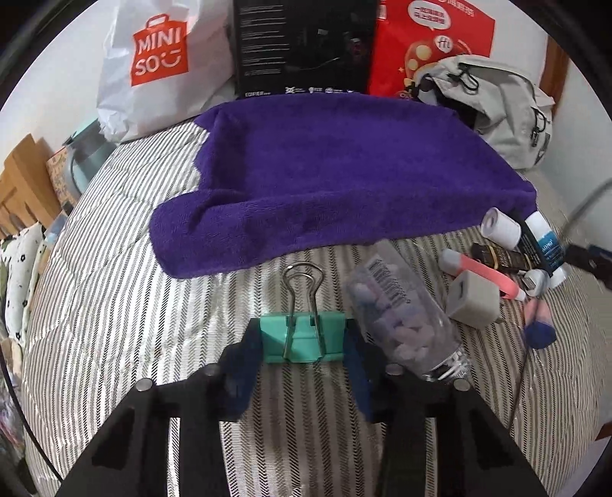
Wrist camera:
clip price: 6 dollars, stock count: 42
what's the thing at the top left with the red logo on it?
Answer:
a white miniso bag
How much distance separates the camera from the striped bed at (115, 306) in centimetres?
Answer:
12.8
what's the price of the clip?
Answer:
6 dollars
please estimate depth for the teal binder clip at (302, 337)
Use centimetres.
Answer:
11.0
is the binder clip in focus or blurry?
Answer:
the binder clip looks sharp and in focus.
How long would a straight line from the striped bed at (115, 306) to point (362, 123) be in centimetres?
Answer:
32.3
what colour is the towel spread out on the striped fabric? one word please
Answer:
purple
